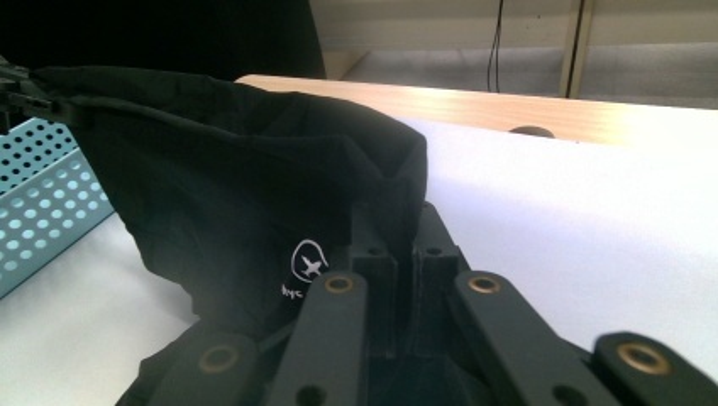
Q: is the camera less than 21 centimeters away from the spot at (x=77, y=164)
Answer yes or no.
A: No.
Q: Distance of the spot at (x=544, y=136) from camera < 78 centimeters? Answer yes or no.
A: Yes.
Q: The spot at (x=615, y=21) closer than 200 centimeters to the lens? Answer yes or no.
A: Yes.
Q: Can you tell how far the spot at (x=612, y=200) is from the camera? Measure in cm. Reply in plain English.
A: The estimated depth of the spot at (x=612, y=200) from the camera is 27.5 centimeters.
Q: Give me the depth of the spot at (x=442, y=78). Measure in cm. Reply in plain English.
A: The depth at the spot at (x=442, y=78) is 164.1 centimeters.
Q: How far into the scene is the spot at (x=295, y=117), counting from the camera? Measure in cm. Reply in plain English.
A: From the viewpoint of this photo, the spot at (x=295, y=117) is 18.3 centimeters away.
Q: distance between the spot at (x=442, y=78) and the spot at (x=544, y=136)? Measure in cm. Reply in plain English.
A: The spot at (x=544, y=136) lies at a distance from the spot at (x=442, y=78) of about 137.0 centimeters.
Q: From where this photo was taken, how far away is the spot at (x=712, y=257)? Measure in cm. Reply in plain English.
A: The distance from the camera to the spot at (x=712, y=257) is 22.7 centimeters.
